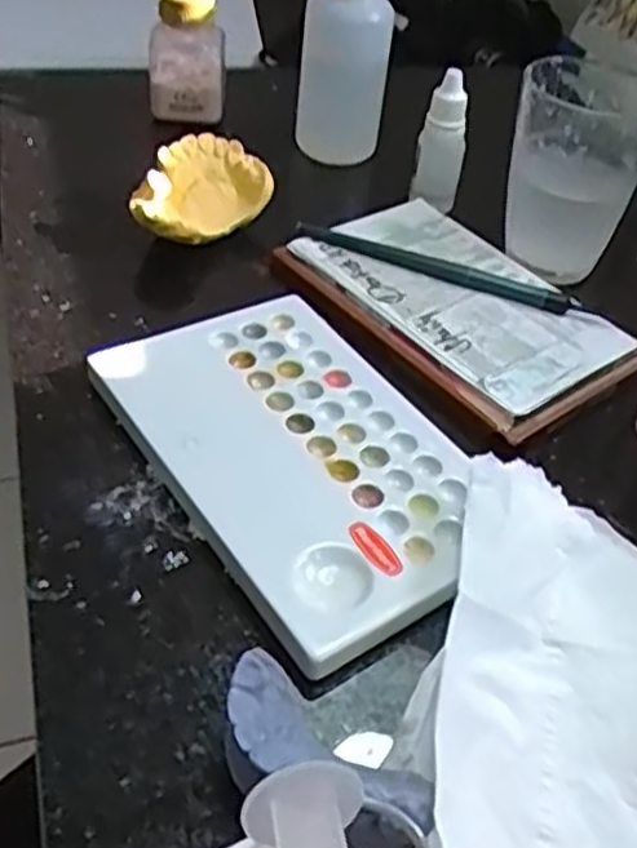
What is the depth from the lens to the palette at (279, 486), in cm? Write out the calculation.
Opposite edges: (198, 321), (415, 622)
Physical size parallel to the image plane ≈ 13.3 cm
Size in the image = √((415 - 198)² + (622 - 321)²) = 371 px
Focal length ≈ 890 px
Depth = focal length × physical size / size in the image = 890 × 13.3 / 371 = 31.9 cm
